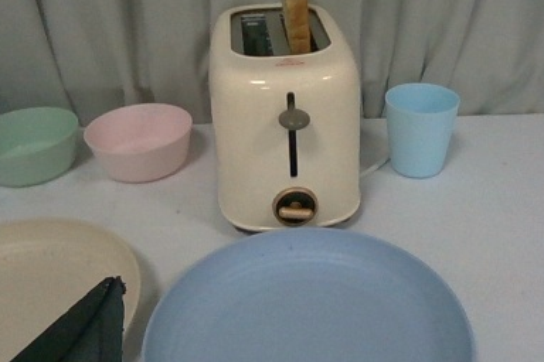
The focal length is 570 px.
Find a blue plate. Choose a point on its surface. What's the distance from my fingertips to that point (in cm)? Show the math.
Where the fingertips would meet: pixel (330, 280), depth ≈ 10.0 cm
Blue plate: pixel (308, 352), depth ≈ 40.3 cm
Ahead = object depth − fingertip depth = 40.3 − 10.0 = 30.3 cm
Right of the fingertips ≈ 0.8 cm
Down from the fingertips ≈ 12.0 cm
Straight-line distance = √(ahead² + right² + down²) = √(30.3² + 0.8² + 12.0²) = 32.6 cm
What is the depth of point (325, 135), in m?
0.471
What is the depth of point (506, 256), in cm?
49.7
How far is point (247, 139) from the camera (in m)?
0.469
